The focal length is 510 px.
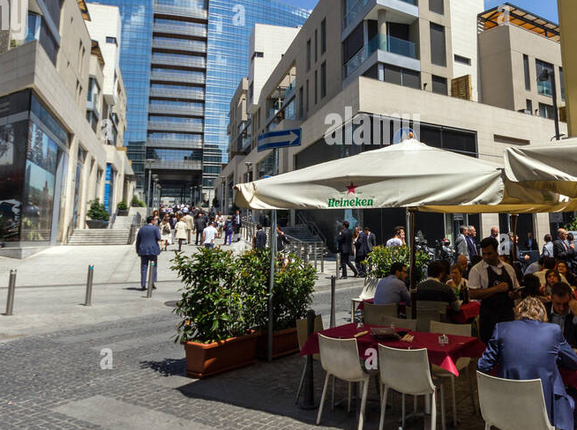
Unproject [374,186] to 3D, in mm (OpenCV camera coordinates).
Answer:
(896, -299, 5075)

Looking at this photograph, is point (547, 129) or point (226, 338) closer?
point (226, 338)

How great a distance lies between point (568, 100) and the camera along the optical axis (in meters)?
15.5

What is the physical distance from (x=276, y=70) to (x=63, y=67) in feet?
66.8

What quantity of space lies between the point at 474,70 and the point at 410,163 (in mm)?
38291

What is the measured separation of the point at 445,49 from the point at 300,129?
11.2 metres

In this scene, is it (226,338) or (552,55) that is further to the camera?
(552,55)

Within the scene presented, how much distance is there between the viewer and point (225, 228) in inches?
1312

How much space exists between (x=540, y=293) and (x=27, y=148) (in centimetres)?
2371

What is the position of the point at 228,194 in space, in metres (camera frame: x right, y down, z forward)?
(-8.52, -3.47, 80.42)

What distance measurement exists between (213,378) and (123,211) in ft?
197

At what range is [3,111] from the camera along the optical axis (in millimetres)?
25009

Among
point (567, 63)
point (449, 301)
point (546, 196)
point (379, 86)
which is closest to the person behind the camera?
point (546, 196)

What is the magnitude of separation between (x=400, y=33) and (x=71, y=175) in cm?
2261

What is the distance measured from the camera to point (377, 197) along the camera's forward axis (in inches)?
197

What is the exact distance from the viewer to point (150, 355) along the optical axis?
8437mm

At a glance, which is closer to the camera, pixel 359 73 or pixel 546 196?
pixel 546 196

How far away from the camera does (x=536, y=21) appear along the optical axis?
40926 mm

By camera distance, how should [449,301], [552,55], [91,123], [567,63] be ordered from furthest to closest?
[91,123] → [552,55] → [567,63] → [449,301]

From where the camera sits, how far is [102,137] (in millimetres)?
58301

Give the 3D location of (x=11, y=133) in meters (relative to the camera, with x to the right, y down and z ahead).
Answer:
(-11.93, -3.75, 24.64)

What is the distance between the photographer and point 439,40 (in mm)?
29434

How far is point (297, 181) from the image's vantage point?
19.1ft
